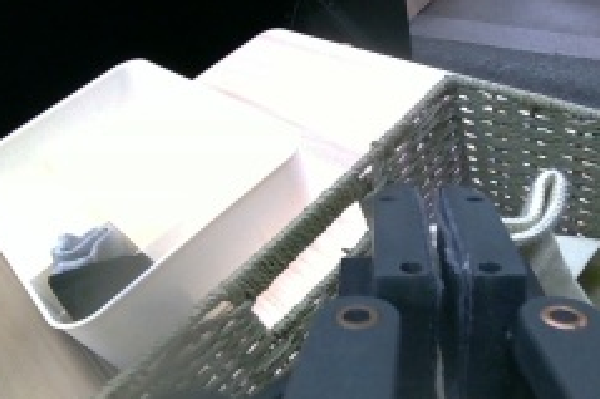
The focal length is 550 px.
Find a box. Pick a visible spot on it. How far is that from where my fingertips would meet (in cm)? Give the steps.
Where the fingertips would meet: at (420, 235), depth ≈ 11.2 cm
Box: at (151, 156), depth ≈ 52.2 cm
Ahead = object depth - fingertip depth = 52.2 - 11.2 = 41.0 cm
Right of the fingertips ≈ -22.5 cm
Down from the fingertips ≈ -4.6 cm
Straight-line distance = √(ahead² + right² + down²) = √(41.0² + (-22.5)² + (-4.6)²) = 47.0 cm
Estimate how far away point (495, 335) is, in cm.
7.6
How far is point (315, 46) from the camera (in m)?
0.644
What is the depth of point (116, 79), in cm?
55.0
